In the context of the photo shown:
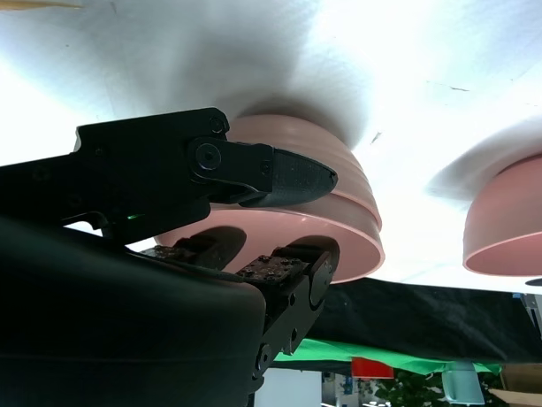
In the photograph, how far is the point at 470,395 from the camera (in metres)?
0.756

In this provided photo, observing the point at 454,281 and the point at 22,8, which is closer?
the point at 22,8

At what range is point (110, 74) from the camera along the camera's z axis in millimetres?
170

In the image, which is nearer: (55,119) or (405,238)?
(55,119)

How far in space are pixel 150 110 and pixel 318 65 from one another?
9.6 centimetres

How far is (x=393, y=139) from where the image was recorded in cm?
21.2

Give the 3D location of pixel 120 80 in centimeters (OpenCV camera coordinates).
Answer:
(-7.5, -6.1, 17.3)

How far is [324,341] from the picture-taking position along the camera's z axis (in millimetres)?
717

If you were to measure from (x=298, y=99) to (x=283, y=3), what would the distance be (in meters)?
0.056

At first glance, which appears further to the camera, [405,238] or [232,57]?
[405,238]

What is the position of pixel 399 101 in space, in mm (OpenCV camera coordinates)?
(67, -53, 180)

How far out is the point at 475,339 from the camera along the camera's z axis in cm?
75.7

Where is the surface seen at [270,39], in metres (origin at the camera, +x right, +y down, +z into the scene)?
(0.000, -0.070, 0.148)

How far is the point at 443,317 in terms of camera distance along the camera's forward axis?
76.1 cm

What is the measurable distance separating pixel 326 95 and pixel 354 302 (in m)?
0.649

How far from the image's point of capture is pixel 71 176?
70mm

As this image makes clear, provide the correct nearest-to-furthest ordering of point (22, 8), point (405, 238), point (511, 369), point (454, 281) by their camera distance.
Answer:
point (22, 8)
point (405, 238)
point (454, 281)
point (511, 369)

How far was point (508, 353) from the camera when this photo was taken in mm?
758

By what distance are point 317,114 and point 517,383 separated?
5.793ft

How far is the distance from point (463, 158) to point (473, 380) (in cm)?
76.1

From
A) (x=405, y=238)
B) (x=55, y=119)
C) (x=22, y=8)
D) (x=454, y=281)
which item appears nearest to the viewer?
(x=22, y=8)

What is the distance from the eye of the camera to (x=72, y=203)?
70 millimetres

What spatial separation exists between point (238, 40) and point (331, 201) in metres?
0.080
